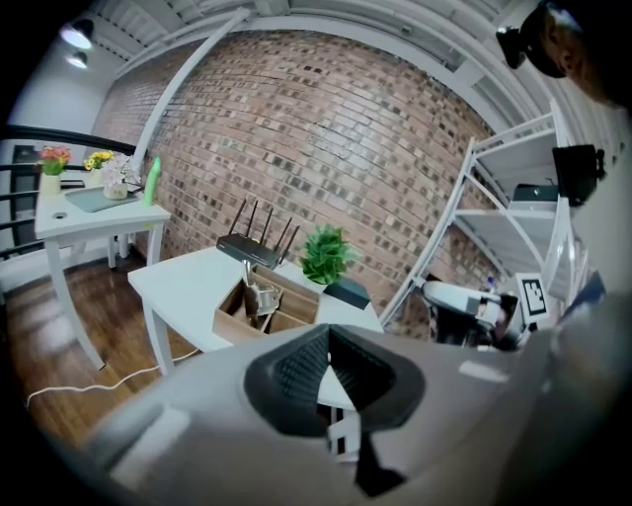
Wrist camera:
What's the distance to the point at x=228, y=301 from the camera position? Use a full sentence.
The scene depth at the point at x=228, y=301 is 267 millimeters.
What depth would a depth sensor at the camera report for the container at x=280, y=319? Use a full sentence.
Looking through the camera, the container at x=280, y=319 is about 296 millimeters away.
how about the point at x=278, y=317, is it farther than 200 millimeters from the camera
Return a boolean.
True
